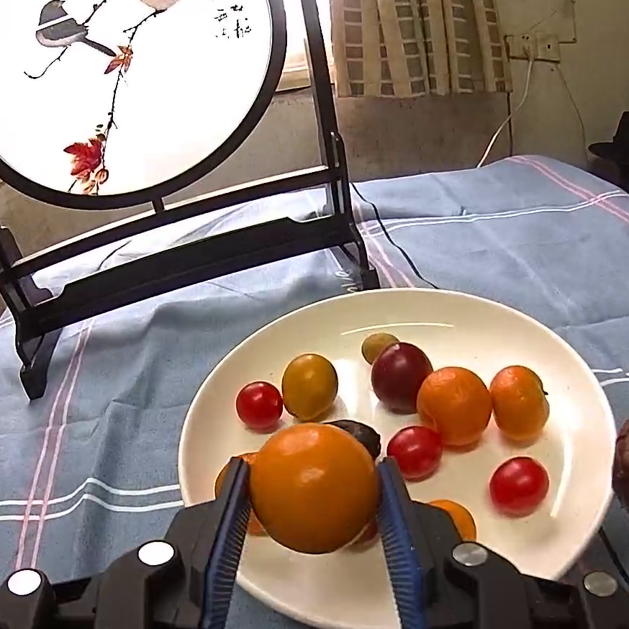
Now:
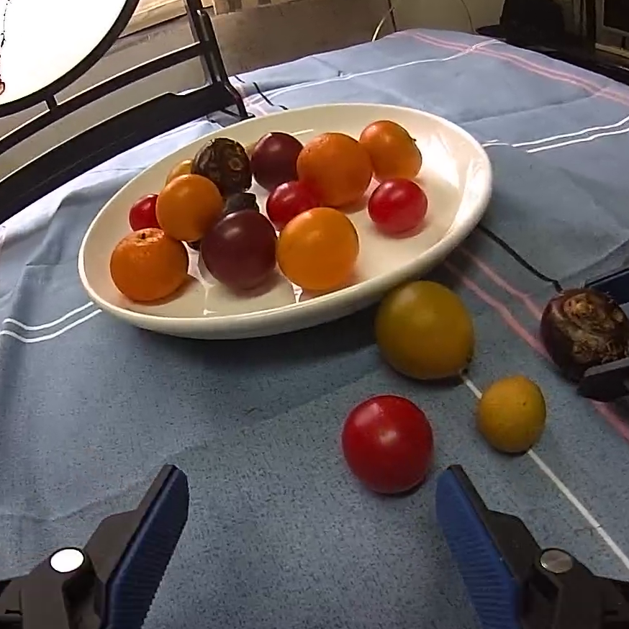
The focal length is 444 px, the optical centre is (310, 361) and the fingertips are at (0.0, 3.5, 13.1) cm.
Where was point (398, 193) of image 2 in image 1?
[524, 478]
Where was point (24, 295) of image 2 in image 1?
[110, 444]
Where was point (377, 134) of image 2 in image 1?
[510, 387]
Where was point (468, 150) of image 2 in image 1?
[594, 401]
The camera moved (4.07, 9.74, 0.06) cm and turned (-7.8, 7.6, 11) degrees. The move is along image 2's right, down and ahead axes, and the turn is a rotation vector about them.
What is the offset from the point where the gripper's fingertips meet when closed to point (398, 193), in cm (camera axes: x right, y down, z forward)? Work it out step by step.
Same point in image 1: (524, 478)
Lens distortion: too large to triangulate
Depth ~ 21.2 cm
Right of the camera ~ 4.5 cm
Down from the camera ~ -8.6 cm
Offset = (right, down, depth) - fingertips = (4.5, -8.6, 21.2) - (0.0, 3.5, 13.1) = (4.5, -12.1, 8.1) cm
Is that point where the fingertips would close? no
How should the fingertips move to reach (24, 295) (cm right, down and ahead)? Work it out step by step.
Same point in image 1: (110, 444)
Lens distortion: too large to triangulate
Depth ~ 26.9 cm
Right of the camera ~ -20.7 cm
Down from the camera ~ -4.8 cm
Offset = (right, down, depth) - fingertips = (-20.7, -4.8, 26.9) - (0.0, 3.5, 13.1) = (-20.7, -8.3, 13.8) cm
Is that point where the fingertips would close? no
